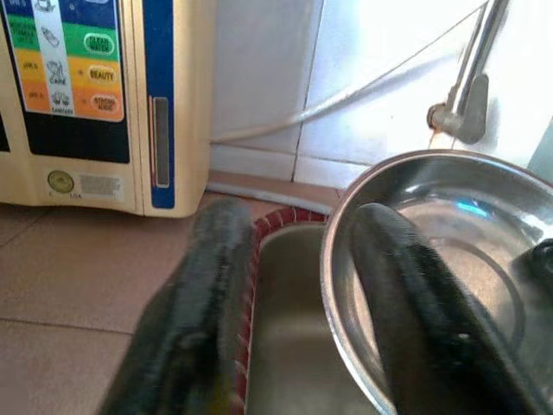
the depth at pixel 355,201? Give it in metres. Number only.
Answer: 0.183
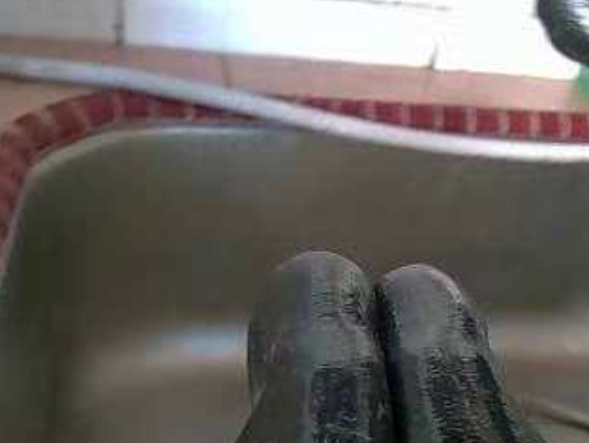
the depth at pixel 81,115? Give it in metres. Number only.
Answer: 0.364
